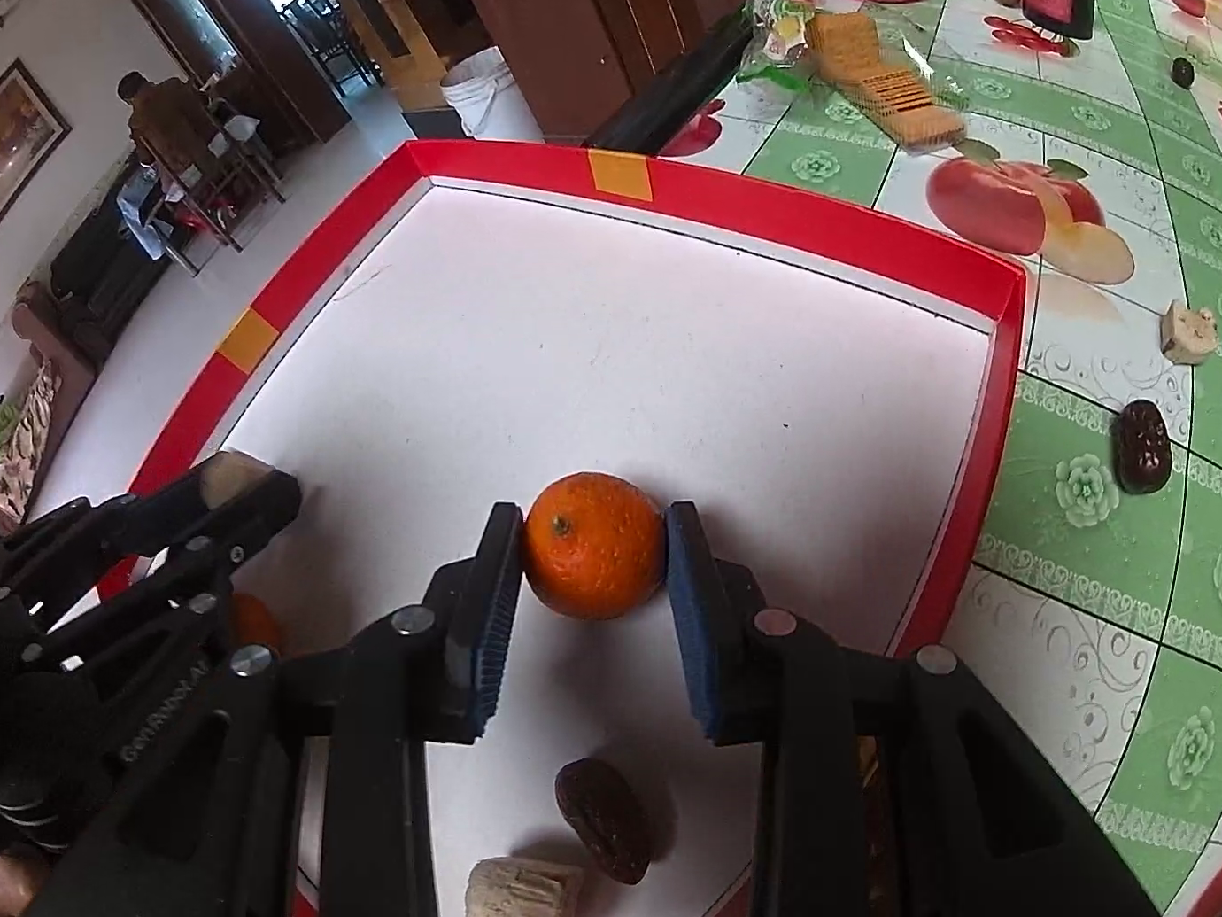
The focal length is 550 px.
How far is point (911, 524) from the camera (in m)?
0.11
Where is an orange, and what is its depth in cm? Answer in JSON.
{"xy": [594, 544], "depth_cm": 10.4}
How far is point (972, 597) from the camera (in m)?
0.10
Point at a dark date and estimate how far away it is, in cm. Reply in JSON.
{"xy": [606, 819], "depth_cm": 8.5}
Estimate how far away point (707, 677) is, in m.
0.07
